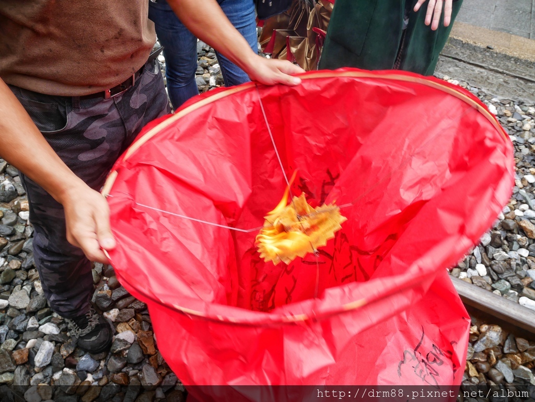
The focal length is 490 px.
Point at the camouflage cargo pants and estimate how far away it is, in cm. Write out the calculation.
Location: (91, 163)
Edges: (53, 309), (147, 62)
Size in the image = sqrt((147 - 53)^2 + (309 - 62)^2) = 264 px
Actual size: about 75.3 cm
Distance = focal length * actual size / size in the image = 490 * 75.3 / 264 = 139.8 cm
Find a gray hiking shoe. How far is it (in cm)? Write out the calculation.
Location: (91, 332)
Edges: (73, 318), (108, 347)
Size in the image = sqrt((108 - 73)^2 + (347 - 318)^2) = 45 px
Actual size: about 16.9 cm
Distance = focal length * actual size / size in the image = 490 * 16.9 / 45 = 184.0 cm
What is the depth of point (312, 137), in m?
1.68
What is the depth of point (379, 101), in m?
1.53
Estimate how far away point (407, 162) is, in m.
1.50
